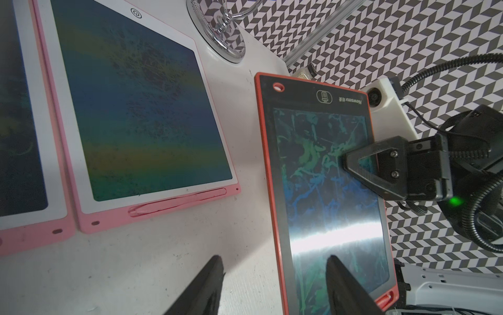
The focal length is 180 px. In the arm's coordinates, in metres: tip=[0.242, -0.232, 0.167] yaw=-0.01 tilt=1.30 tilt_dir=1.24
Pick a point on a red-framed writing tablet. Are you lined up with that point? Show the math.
Red-framed writing tablet: pixel (326, 190)
Spot straight below the gripper: (150, 290)
Offset right in the image ≈ 0.068 m
Offset up in the image ≈ 0.069 m
Image right, in the arm's axes = (cos(yaw), sin(yaw)) = (cos(-0.01), sin(-0.01)) = (1.000, -0.010)
Image up, in the arm's axes = (-sin(yaw), cos(yaw)) = (0.010, 1.000)
Move = offset right × image right + offset up × image up = 0.068 × (1.000, -0.010) + 0.069 × (0.010, 1.000) = (0.069, 0.068) m
Goal = tip + move = (0.242, -0.232) + (0.069, 0.068) = (0.311, -0.164) m
Length of the move = √(0.069² + 0.068²) = 0.097 m
Lined up (within 0.02 m)? 0.097 ≥ 0.02, so no
